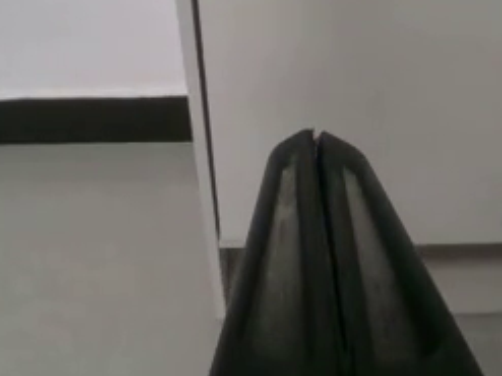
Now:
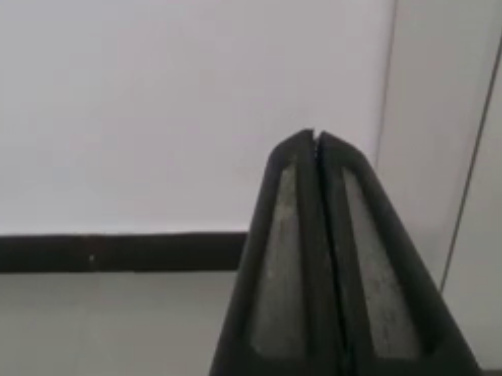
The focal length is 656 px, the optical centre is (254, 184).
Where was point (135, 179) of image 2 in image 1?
out of view
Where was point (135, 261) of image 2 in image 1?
out of view
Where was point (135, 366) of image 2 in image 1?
out of view
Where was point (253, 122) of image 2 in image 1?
out of view
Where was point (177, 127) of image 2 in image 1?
out of view
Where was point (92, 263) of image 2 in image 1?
out of view
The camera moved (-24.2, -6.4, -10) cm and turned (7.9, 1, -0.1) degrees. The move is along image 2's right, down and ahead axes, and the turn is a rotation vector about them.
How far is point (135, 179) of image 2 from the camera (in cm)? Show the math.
Match in image 1: out of view, so can't triangulate
Depth by eye ≈ 89.6 cm
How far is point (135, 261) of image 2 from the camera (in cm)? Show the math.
Match in image 1: out of view, so can't triangulate
Depth by eye ≈ 97.0 cm
